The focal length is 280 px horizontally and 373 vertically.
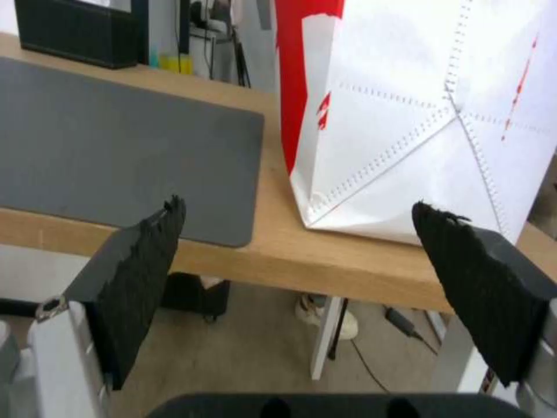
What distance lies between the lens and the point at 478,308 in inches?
3.60

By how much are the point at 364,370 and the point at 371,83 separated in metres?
1.152

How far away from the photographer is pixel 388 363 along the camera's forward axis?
122.7 cm

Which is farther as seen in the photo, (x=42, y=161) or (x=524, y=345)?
(x=42, y=161)

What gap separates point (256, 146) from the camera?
40.4 centimetres

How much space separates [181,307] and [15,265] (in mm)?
601

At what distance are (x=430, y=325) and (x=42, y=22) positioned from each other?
1.739 metres

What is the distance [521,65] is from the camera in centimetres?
21.2

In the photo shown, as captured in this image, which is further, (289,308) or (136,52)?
(289,308)

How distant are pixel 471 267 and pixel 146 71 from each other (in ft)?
2.541

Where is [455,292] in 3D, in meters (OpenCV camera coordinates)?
(0.064, 0.023, 0.102)

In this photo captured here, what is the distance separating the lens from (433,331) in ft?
4.737

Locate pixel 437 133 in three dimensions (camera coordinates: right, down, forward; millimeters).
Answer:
(125, -45, 222)

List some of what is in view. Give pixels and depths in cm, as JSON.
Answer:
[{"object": "bag", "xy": [407, 133], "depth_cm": 22.4}]

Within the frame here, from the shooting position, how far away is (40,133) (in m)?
0.303

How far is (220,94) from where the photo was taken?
2.123 feet

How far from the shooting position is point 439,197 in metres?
0.233

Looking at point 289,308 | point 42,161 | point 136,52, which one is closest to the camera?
point 42,161
